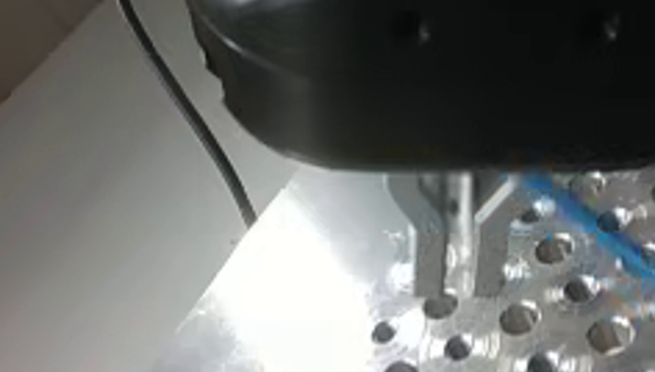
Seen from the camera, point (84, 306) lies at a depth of 5 ft.
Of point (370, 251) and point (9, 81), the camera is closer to point (370, 251).
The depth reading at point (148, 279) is 5 ft.
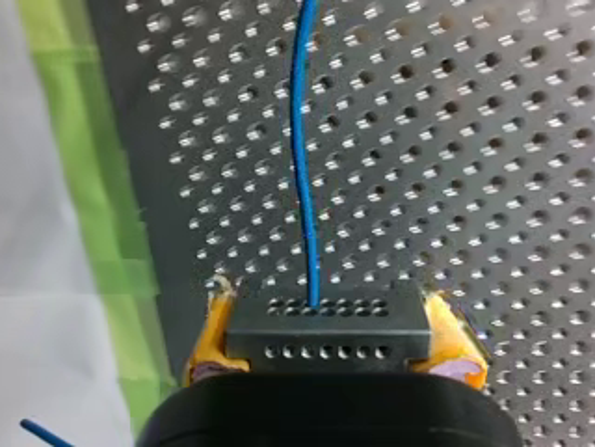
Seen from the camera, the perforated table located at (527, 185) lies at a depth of 1 ft.
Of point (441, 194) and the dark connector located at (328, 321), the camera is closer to the dark connector located at (328, 321).
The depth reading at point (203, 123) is 1 ft.
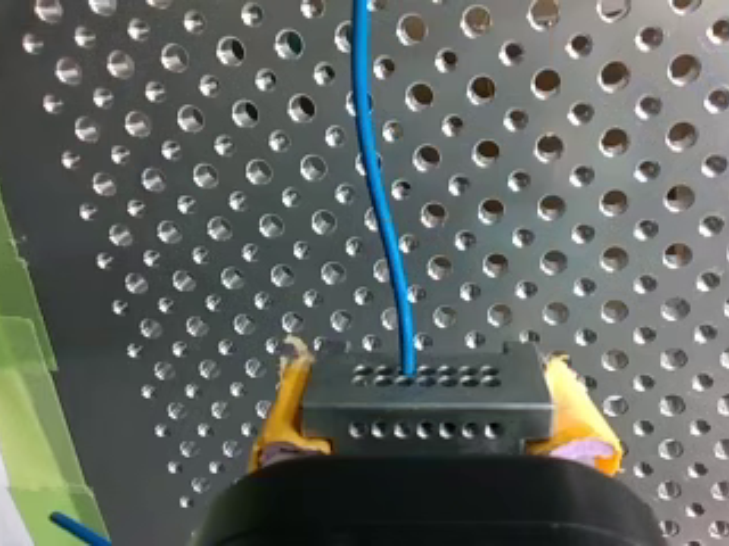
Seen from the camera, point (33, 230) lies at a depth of 1 ft.
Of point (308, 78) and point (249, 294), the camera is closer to point (308, 78).
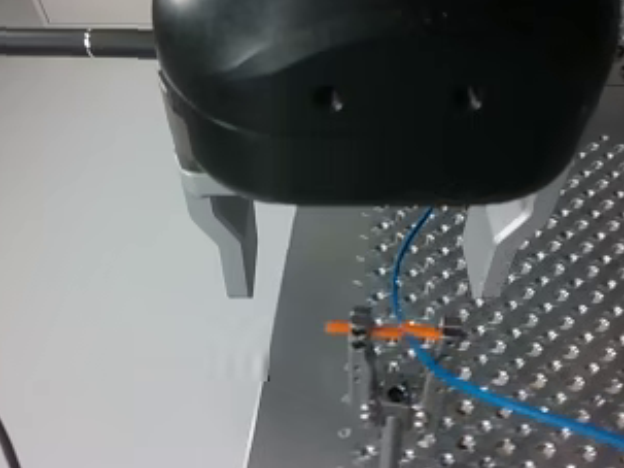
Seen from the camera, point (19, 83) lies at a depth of 6 ft.
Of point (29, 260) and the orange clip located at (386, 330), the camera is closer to the orange clip located at (386, 330).
